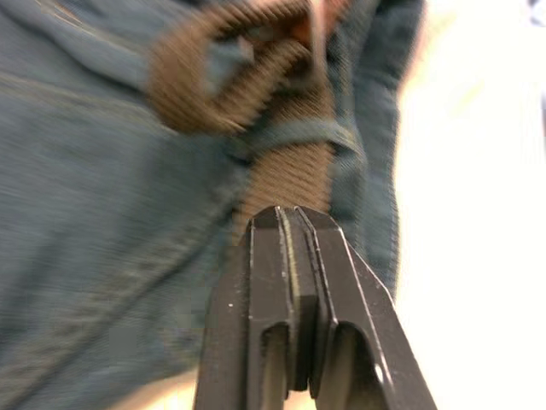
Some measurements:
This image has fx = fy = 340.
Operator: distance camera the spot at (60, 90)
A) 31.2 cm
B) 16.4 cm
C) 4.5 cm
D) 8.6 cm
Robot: B)
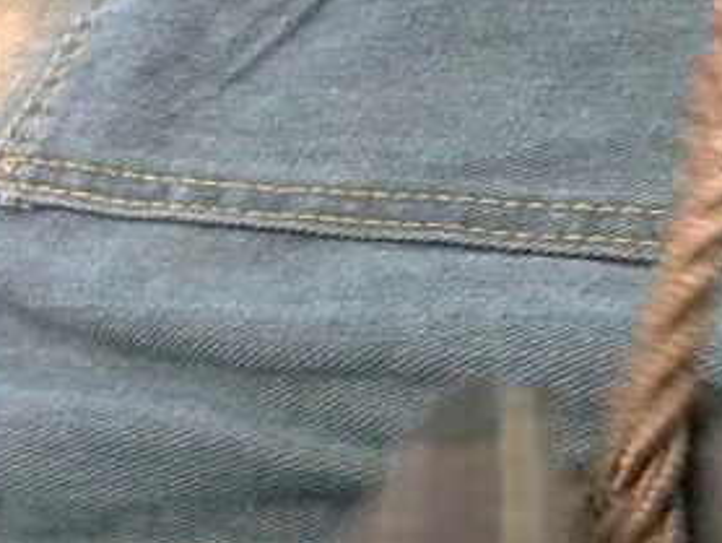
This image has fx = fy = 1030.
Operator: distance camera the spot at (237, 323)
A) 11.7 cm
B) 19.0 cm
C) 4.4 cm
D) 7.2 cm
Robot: B)
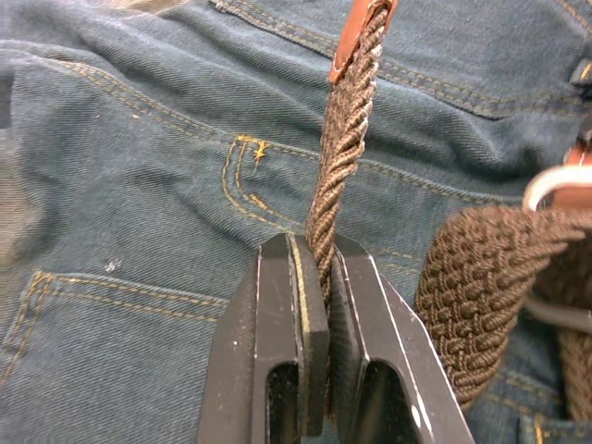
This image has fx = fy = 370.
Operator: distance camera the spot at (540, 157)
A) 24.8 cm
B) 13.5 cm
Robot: B)
